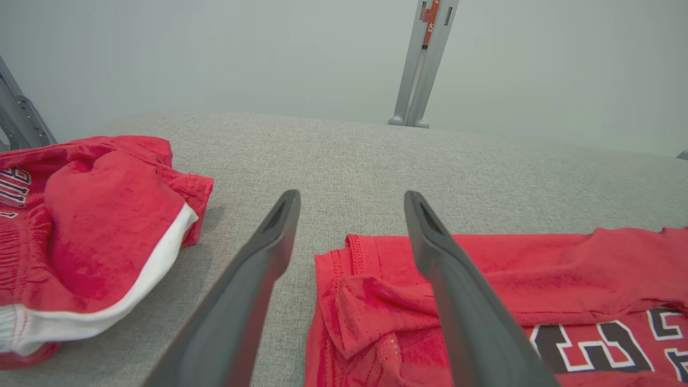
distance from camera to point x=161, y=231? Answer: 147 millimetres
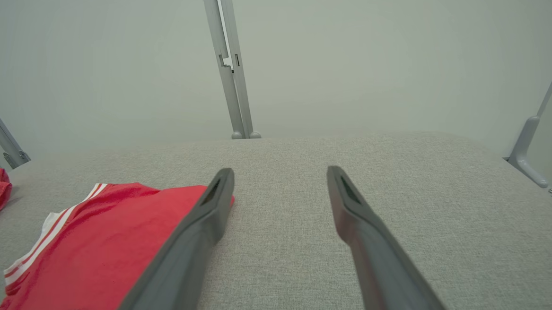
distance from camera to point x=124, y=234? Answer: 253 millimetres
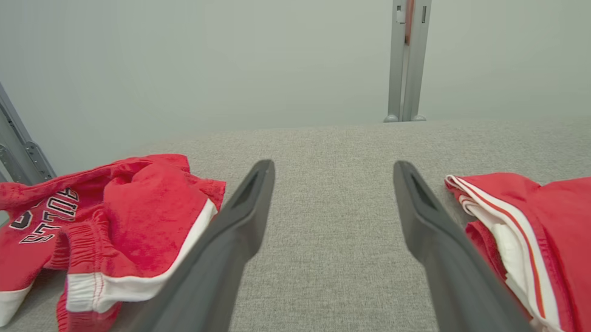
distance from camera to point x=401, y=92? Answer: 726 millimetres
